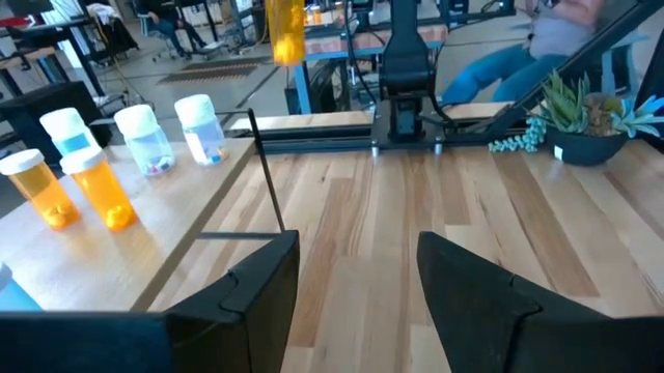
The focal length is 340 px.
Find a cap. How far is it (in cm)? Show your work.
Position in the image: (135, 118)
Edges: (130, 107), (142, 136)
Size in the image = √((142 - 130)² + (136 - 107)²) = 31 px
True size ≈ 2.8 cm
Depth = focal length × true size / size in the image = 340 × 2.8 / 31 = 30.7 cm
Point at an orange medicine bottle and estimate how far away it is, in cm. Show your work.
Position in the image: (84, 164)
Edges: (77, 150), (120, 230)
Size in the image = √((120 - 77)² + (230 - 150)²) = 91 px
True size ≈ 6.6 cm
Depth = focal length × true size / size in the image = 340 × 6.6 / 91 = 24.7 cm
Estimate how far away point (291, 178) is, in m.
0.570
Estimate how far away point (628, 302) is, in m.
0.307
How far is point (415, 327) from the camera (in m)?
0.317
